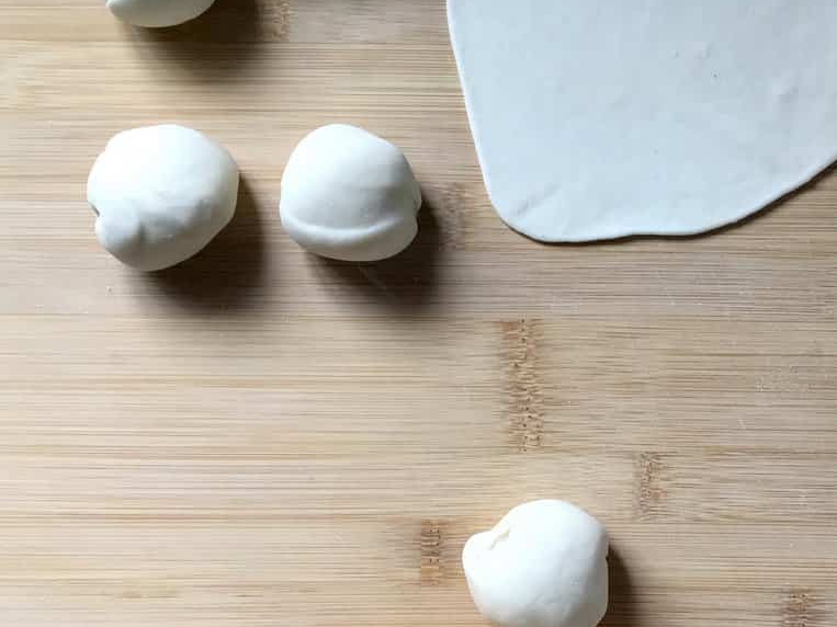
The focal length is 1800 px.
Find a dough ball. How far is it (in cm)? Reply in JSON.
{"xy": [160, 194], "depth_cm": 56.8}
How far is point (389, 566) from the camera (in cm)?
59.1
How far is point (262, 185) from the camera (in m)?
0.60
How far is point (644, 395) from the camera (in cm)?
60.0
